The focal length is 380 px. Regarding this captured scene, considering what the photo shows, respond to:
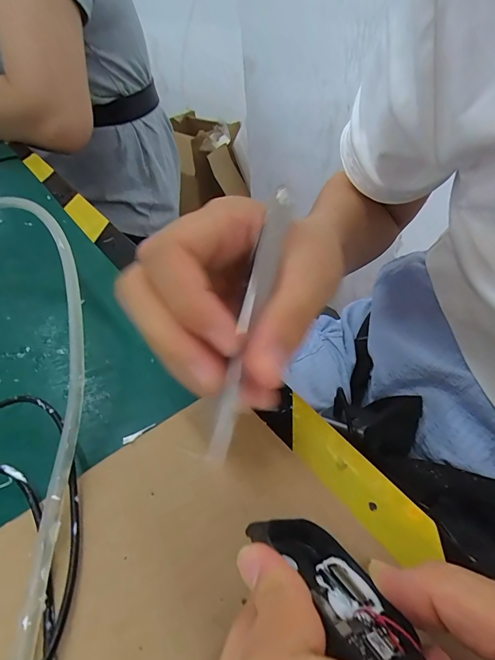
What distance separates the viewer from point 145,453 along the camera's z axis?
0.551 feet

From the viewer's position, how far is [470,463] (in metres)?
0.290

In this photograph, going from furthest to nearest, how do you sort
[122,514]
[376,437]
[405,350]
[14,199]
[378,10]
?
[378,10], [405,350], [376,437], [14,199], [122,514]

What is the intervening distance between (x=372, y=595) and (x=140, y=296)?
0.405 ft

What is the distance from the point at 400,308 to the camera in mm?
365

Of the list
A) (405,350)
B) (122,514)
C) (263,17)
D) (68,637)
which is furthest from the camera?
(263,17)

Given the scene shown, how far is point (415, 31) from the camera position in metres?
0.168

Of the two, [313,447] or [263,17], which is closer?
[313,447]

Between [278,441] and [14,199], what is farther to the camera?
[14,199]

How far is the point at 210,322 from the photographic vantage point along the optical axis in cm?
12.9

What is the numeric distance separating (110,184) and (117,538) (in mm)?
653

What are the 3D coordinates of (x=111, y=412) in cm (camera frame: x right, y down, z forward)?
(-6.8, 4.1, 19.1)

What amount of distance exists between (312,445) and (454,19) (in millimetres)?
188

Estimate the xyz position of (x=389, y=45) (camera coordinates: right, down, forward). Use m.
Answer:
(0.242, -0.484, 0.648)

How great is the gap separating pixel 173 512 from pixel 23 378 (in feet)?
0.388

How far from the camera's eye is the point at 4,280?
278 mm

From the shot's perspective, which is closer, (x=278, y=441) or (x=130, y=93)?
(x=278, y=441)

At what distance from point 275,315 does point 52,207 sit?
1.026 feet

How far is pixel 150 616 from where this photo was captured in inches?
4.98

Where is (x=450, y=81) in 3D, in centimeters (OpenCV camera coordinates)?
(8.9, -10.9, 16.8)

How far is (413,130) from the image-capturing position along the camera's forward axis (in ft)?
0.647

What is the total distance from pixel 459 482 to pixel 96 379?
250 millimetres

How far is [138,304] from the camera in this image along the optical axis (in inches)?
5.43
